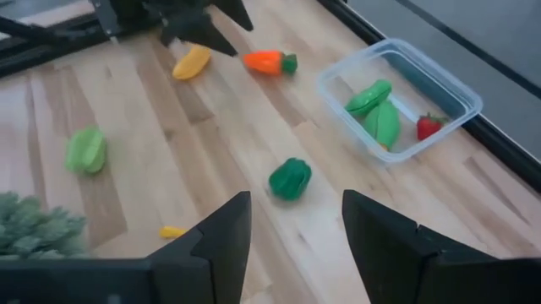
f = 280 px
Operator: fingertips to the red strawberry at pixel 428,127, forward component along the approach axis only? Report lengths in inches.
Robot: About 11 in, forward only.
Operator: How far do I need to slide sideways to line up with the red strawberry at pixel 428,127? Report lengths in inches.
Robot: Looks like 8 in right.
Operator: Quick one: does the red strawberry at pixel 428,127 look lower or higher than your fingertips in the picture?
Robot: The red strawberry at pixel 428,127 is higher in the picture.
